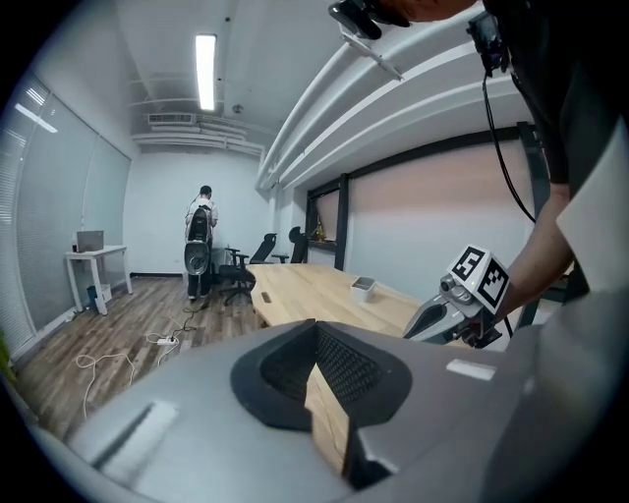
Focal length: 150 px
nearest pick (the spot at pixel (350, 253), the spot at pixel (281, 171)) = The spot at pixel (350, 253)
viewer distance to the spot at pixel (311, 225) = 258 centimeters
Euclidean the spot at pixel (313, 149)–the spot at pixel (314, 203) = 103 centimeters
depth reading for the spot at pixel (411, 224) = 109 centimeters
